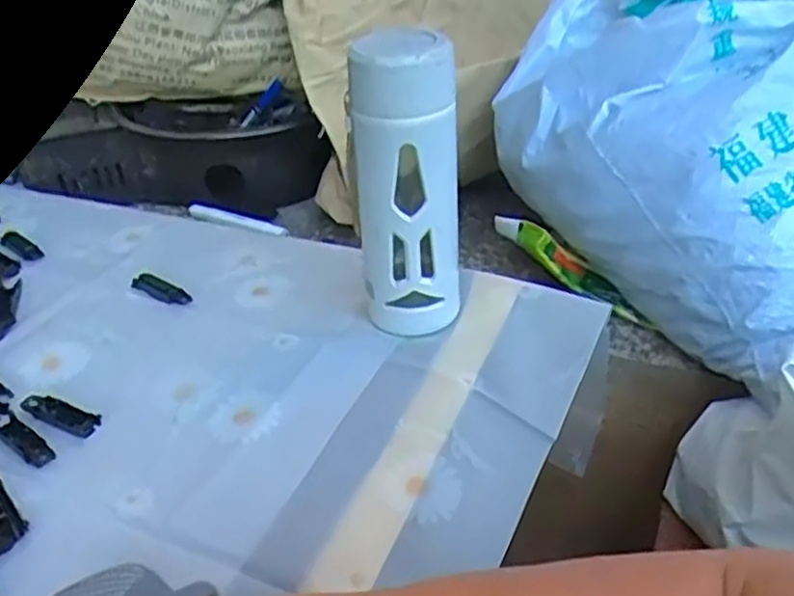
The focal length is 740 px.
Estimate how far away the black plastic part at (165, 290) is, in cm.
61.2
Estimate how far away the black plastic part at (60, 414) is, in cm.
50.3
